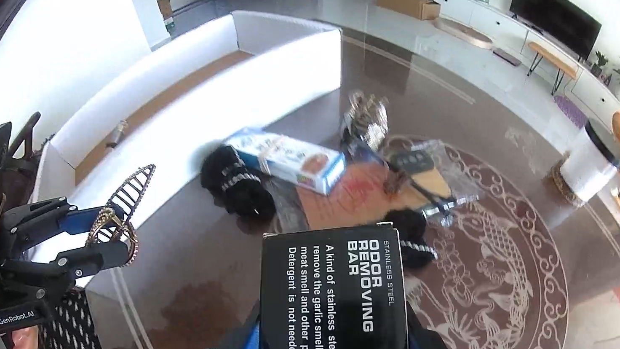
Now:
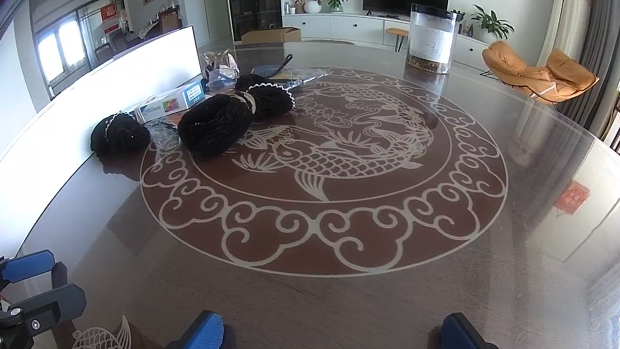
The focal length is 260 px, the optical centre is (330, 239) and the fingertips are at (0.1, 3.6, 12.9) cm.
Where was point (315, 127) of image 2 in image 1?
[441, 296]
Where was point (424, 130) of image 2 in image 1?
[520, 325]
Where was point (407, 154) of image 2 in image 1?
out of view
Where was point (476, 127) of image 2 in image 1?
[561, 323]
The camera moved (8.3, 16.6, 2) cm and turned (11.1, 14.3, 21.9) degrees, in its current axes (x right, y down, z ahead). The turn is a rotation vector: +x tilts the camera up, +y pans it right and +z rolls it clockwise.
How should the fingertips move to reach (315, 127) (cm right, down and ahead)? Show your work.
Same point in image 1: (441, 296)
Lens distortion: small
Without the rotation = (441, 296) rotated by (-11.1, -14.3, -21.9) degrees = (397, 311)
Parallax in y = 311 - 127 = 184 px
Pixels from centre = 311 - 239 = 72 px
Depth = (focal length * move down - pixels from centre * move ahead) / parallax = (260 * 16.6 - 72 * 2) / 184 = (4316 - 144) / 184 = 4172 / 184 = 22.7 cm
Right of the camera ~ -1.4 cm
Down from the camera ~ -10.4 cm
Offset = (right, down, depth) - fingertips = (-1.4, -10.4, 22.7) - (0.1, 3.6, 12.9) = (-1.5, -14.0, 9.8) cm
Between the fingers? no
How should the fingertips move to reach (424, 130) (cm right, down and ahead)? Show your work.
Same point in image 1: (520, 325)
Lens distortion: too large to triangulate
Depth ~ 22.0 cm
Right of the camera ~ 8.9 cm
Down from the camera ~ -10.3 cm
Offset = (right, down, depth) - fingertips = (8.9, -10.3, 22.0) - (0.1, 3.6, 12.9) = (8.8, -13.9, 9.1) cm
Between the fingers? no
